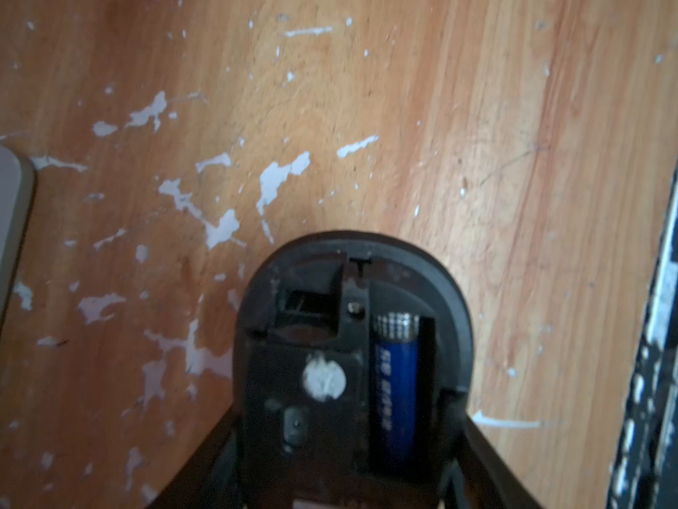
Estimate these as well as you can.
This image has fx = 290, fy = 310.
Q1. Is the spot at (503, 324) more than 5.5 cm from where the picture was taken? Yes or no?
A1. yes

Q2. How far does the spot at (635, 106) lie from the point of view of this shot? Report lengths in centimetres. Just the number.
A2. 13.0

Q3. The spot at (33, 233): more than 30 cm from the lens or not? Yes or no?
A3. no

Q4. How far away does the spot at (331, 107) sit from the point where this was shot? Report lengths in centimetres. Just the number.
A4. 12.4

